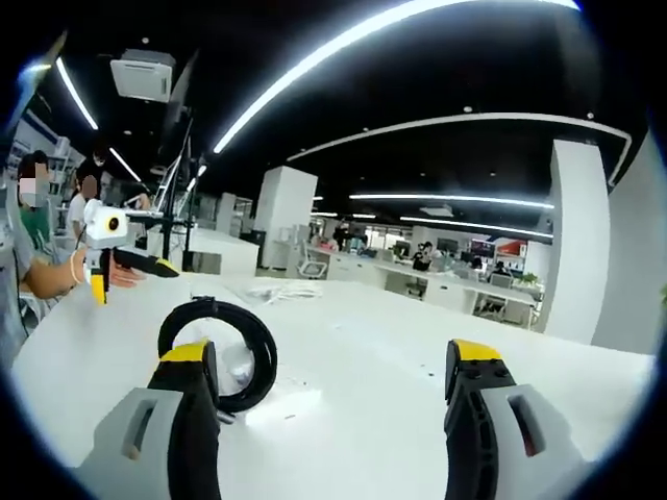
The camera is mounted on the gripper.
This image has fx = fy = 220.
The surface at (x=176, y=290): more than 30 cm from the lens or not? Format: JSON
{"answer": true}

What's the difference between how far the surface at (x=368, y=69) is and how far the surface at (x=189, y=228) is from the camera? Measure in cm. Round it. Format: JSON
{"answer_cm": 28}

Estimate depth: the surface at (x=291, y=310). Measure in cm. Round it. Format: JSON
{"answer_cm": 52}

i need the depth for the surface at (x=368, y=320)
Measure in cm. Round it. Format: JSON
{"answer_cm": 55}

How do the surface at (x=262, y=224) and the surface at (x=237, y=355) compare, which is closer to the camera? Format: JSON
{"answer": "surface at (x=237, y=355)"}

